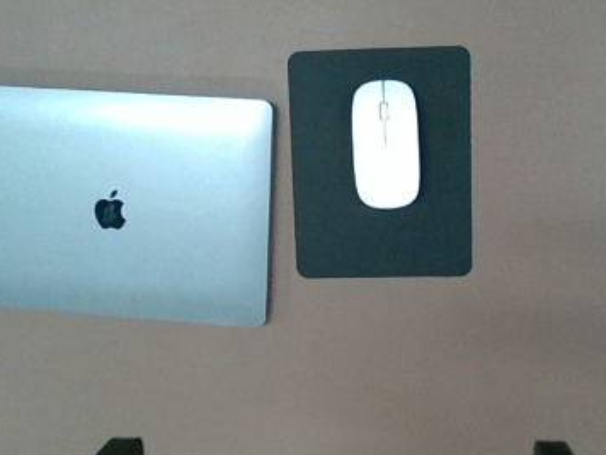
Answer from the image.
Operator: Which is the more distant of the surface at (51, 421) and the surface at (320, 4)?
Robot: The surface at (51, 421).
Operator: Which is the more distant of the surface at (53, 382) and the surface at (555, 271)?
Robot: The surface at (53, 382).
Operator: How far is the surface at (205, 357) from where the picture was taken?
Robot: About 65.6 centimetres.
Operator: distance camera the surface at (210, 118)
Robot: About 61.0 centimetres.
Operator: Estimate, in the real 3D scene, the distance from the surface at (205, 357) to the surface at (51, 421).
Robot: About 17.5 centimetres.
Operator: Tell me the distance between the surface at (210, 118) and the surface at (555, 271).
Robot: About 34.6 centimetres.
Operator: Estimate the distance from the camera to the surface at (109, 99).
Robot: About 62.5 centimetres.
